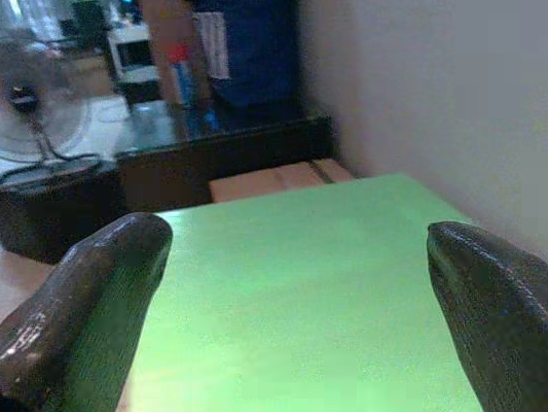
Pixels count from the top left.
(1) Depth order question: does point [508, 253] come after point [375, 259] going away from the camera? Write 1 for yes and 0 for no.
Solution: 0
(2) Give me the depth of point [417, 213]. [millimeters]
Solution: 588 millimeters.
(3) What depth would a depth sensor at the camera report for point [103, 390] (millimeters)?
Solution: 73 millimeters.
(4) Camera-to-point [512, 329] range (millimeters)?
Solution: 72 millimeters.
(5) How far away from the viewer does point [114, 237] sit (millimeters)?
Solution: 81 millimeters.
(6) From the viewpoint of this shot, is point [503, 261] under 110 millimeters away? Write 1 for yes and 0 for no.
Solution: 1
